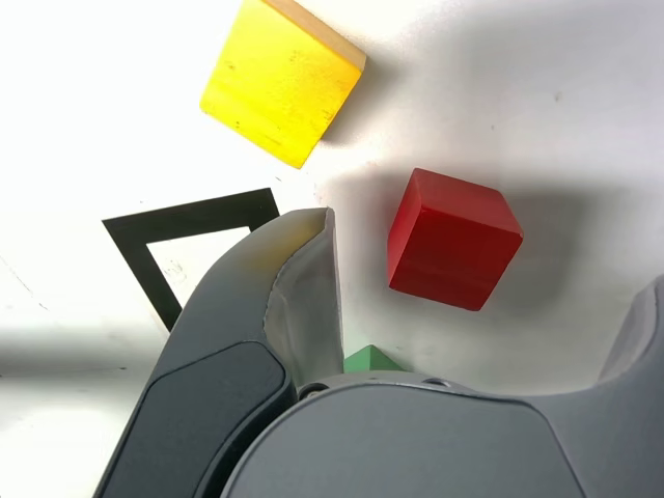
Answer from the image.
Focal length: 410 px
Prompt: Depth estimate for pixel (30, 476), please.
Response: roughly 39.6cm

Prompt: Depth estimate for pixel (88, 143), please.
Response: roughly 19.2cm

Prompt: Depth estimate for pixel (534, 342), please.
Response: roughly 22.8cm

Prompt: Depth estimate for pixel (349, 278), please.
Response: roughly 21.8cm

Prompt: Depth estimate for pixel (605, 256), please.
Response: roughly 19.3cm

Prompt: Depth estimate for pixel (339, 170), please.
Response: roughly 18.5cm

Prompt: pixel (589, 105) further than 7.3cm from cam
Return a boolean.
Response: true

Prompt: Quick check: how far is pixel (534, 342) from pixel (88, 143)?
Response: roughly 25.6cm

